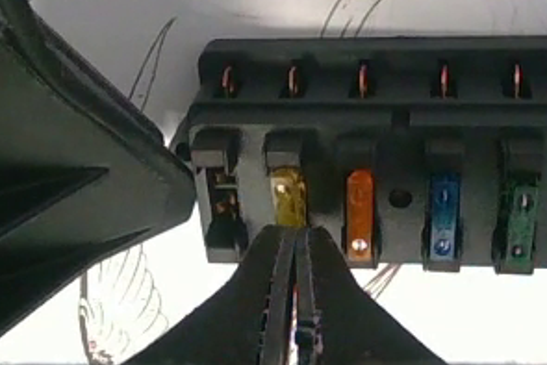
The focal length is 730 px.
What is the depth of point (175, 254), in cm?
20.6
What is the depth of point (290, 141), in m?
0.150
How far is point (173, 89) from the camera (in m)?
0.182
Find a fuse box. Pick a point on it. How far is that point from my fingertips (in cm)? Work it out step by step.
Where the fingertips would meet: pixel (274, 242), depth ~ 14.9 cm
Fuse box: pixel (447, 154), depth ~ 14.4 cm
Forward = object depth - fingertip depth = 14.4 - 14.9 = -0.5 cm
Right of the fingertips ~ 3.4 cm
Down from the fingertips ~ -1.8 cm
Straight-line distance = sqrt(forward**2 + right**2 + down**2) = sqrt((-0.5)**2 + 3.4**2 + (-1.8)**2) = 3.9 cm
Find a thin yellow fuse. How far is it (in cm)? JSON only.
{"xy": [286, 178], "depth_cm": 14.8}
